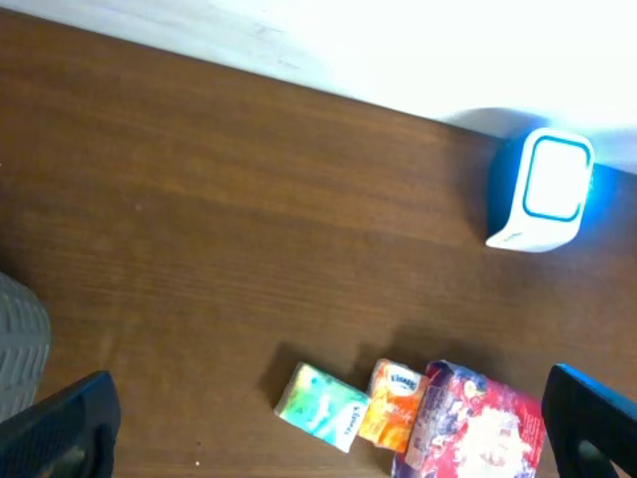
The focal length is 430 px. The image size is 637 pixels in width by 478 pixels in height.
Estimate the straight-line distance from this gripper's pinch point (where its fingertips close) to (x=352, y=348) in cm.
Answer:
35.7

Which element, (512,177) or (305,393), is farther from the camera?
(512,177)

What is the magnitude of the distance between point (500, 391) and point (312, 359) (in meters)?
0.188

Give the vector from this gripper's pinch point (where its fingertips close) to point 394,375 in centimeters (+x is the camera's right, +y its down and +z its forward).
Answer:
(7.3, 10.0, 32.7)

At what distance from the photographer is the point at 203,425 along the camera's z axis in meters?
0.396

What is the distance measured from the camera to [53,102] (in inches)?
16.62

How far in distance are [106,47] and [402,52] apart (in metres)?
0.300

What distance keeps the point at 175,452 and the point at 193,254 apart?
0.179 m

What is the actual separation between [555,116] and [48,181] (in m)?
0.531

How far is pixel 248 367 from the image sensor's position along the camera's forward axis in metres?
0.415

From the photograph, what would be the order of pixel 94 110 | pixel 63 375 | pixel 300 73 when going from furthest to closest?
pixel 300 73 → pixel 94 110 → pixel 63 375

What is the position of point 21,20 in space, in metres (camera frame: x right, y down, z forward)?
(-0.292, -0.215, 0.432)

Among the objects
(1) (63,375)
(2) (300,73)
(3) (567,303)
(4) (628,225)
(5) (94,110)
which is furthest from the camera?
(4) (628,225)

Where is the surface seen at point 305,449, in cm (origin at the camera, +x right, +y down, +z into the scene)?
(-1.2, 20.2, 41.2)

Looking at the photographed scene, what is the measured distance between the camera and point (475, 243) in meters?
0.499

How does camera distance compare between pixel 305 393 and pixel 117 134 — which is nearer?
pixel 305 393

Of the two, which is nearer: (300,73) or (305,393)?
(305,393)

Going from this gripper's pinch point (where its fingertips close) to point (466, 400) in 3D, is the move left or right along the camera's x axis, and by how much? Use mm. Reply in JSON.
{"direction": "right", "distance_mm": 137}

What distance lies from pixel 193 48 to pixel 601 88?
16.55 inches

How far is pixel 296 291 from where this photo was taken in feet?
1.444

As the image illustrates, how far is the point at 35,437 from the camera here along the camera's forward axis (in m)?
0.073

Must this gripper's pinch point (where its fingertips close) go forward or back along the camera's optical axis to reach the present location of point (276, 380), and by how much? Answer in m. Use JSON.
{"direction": "forward", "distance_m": 0.324}

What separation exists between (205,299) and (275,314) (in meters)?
0.069

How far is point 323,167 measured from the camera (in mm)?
474

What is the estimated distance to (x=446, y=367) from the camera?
1.371 ft

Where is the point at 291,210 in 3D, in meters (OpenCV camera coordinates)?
(-0.028, -0.030, 0.456)

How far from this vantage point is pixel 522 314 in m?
0.495
